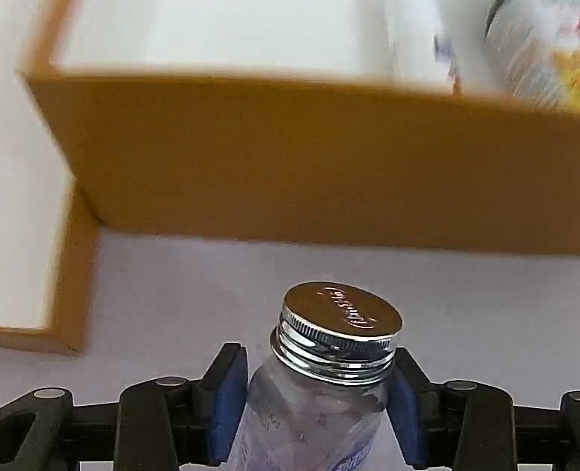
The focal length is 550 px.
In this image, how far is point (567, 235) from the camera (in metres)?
0.257

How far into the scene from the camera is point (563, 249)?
27.1 cm

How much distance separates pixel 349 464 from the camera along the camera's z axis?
0.414ft

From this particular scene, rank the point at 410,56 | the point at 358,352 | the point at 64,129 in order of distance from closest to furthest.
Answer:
the point at 358,352 < the point at 64,129 < the point at 410,56

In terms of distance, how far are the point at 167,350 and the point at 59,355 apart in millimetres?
53

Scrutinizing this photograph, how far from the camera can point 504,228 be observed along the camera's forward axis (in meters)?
0.252

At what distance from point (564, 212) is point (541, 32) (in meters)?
0.111

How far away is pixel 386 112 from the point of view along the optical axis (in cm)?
17.8

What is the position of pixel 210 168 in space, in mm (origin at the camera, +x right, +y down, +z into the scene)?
(-31, -26, 214)

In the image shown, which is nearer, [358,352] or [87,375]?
[358,352]

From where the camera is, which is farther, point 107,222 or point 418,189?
point 107,222

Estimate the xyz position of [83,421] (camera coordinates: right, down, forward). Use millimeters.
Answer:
(-37, 33, 91)

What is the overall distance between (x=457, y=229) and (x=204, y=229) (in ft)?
0.394

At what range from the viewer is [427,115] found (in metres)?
0.177

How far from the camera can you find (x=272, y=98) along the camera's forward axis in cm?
17.2

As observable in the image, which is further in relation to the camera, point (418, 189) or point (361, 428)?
point (418, 189)

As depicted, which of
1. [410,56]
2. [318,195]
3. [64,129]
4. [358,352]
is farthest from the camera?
[410,56]

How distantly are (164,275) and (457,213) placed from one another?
14.1 centimetres

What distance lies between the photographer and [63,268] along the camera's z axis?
222mm

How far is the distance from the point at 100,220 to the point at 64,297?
0.053m

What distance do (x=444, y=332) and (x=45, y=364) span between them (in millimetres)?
193

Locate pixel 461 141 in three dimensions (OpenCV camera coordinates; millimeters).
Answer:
(61, -34, 189)

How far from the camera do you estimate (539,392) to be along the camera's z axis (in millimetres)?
249
